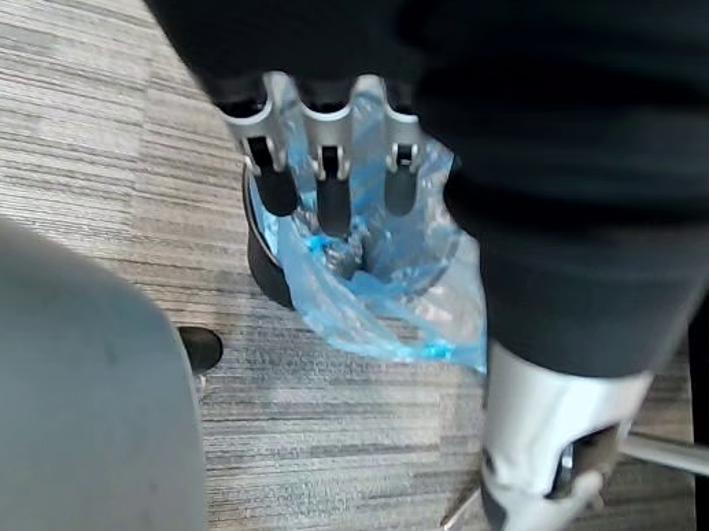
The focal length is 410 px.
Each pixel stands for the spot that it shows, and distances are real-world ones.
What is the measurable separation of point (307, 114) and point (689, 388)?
0.986 metres

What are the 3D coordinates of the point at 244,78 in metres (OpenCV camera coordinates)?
(-0.020, -0.035, 0.084)

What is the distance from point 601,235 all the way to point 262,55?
0.056m

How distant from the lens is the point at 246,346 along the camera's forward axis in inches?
22.38

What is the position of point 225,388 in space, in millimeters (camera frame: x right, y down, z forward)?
(-169, 163, 550)

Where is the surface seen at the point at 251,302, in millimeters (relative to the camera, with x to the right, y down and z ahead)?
(-140, 52, 582)

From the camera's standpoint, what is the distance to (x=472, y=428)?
2.157 feet

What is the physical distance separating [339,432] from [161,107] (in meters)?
0.507

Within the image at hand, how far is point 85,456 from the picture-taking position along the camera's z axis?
0.101 m

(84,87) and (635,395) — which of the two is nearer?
(635,395)

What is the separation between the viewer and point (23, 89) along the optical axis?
1.778 ft

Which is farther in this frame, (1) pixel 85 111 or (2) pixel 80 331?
(1) pixel 85 111

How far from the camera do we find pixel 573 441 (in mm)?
64

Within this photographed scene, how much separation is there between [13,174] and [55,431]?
55.4 cm

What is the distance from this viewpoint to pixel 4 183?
1.689 ft

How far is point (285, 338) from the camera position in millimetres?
589

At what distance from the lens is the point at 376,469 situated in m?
0.595

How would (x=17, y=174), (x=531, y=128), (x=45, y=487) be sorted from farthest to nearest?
1. (x=17, y=174)
2. (x=45, y=487)
3. (x=531, y=128)

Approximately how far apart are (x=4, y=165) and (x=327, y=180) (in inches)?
21.39

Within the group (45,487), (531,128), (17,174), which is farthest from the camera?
(17,174)

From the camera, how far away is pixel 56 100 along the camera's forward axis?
21.71 inches

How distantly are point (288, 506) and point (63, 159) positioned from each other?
20.58 inches

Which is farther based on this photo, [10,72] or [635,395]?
[10,72]
